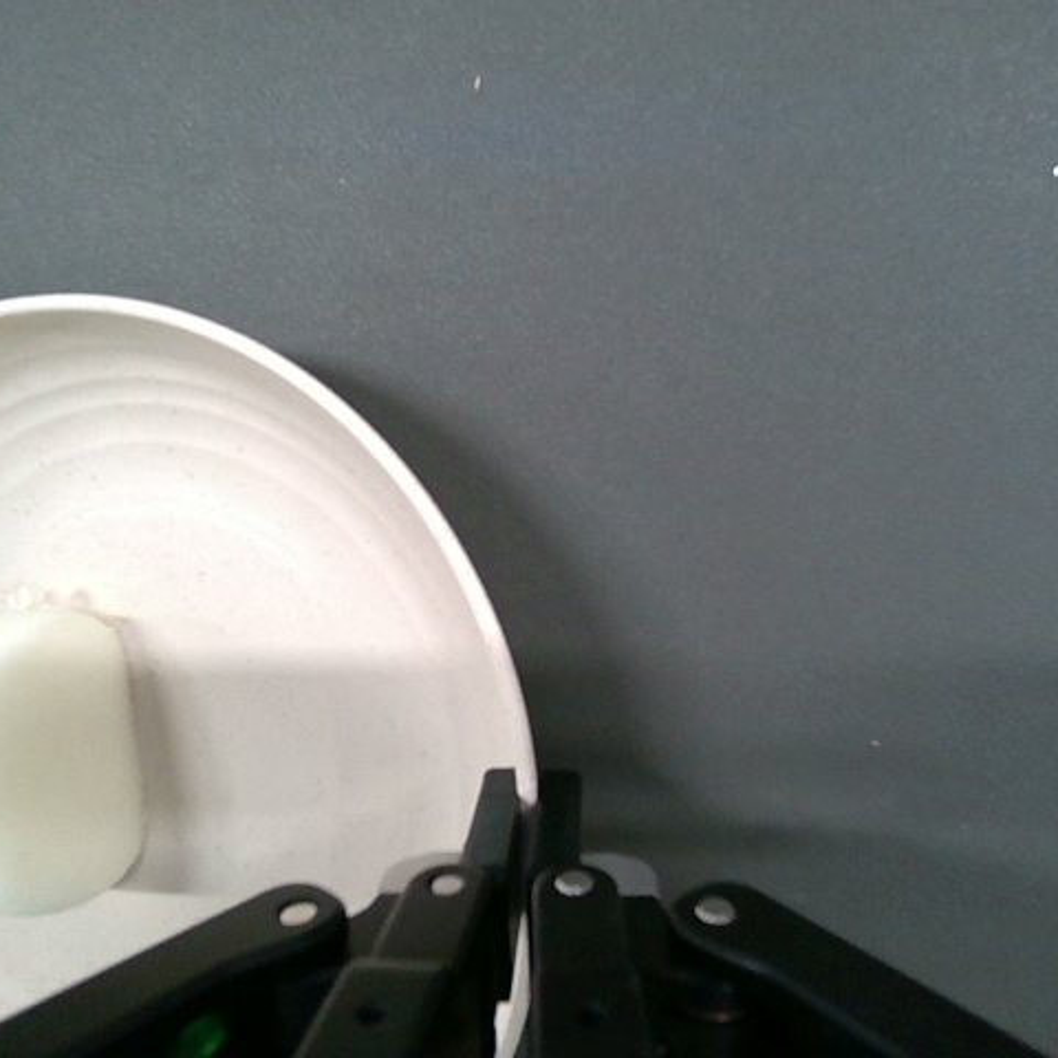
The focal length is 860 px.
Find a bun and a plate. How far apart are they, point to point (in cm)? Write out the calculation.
Bun: at (3, 761), depth ≈ 15.5 cm
Plate: at (258, 508), depth ≈ 17.0 cm
Gap in the image plane ≈ 6.3 cm
Depth gap = 17.0 - 15.5 = 1.5 cm
Straight-line distance = √(gap in the image plane² + depth gap²) = √(6.3² + 1.5²) = 6.5 cm
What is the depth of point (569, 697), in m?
0.176
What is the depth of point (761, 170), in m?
0.158
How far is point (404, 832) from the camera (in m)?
0.174
